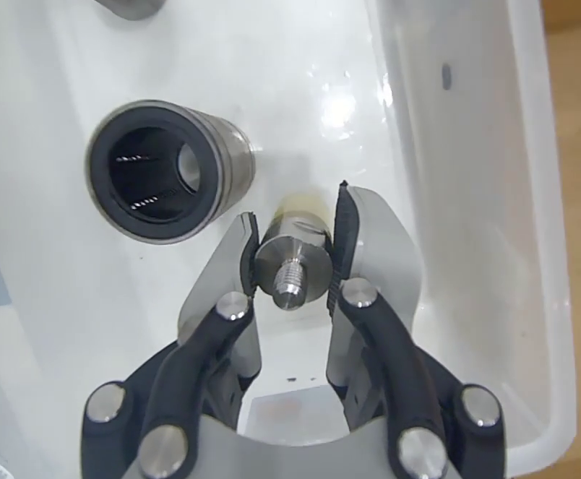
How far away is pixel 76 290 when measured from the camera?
8.00 inches

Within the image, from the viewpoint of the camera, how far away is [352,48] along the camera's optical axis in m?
0.167

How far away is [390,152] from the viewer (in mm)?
180

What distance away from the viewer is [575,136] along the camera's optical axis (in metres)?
0.167

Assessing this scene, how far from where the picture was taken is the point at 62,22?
0.173m

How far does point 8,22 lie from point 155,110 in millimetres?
124

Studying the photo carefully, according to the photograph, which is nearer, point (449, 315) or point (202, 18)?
point (202, 18)

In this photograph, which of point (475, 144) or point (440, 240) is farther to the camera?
point (440, 240)

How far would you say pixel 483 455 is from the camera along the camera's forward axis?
0.063m

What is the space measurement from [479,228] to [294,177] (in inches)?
3.87

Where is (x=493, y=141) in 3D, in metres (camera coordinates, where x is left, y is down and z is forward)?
(-0.063, -0.030, 0.102)

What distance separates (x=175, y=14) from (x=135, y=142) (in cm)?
8.8

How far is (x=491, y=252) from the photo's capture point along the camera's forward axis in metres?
0.123

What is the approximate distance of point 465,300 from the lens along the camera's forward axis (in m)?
0.163

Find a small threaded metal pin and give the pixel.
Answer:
[291, 269]

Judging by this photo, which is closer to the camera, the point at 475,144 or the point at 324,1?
the point at 475,144

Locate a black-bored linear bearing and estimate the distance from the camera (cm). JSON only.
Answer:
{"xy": [165, 181], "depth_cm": 16.7}

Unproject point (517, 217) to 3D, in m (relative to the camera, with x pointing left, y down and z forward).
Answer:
(-0.069, -0.006, 0.101)

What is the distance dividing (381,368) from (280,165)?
0.134 metres
